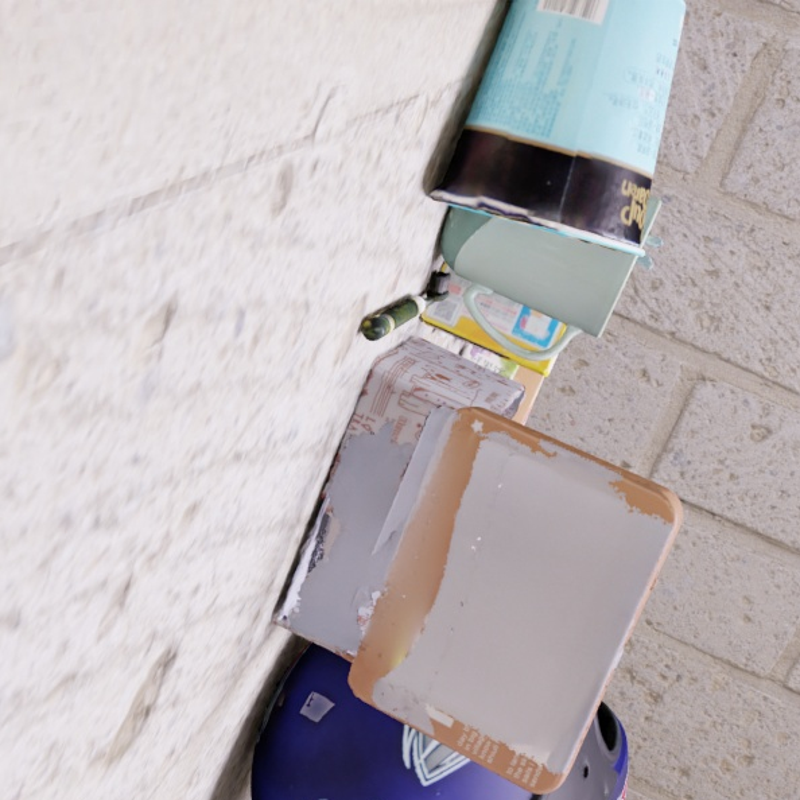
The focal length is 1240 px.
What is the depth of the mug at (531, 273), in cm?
71.0
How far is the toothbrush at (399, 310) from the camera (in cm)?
66.8
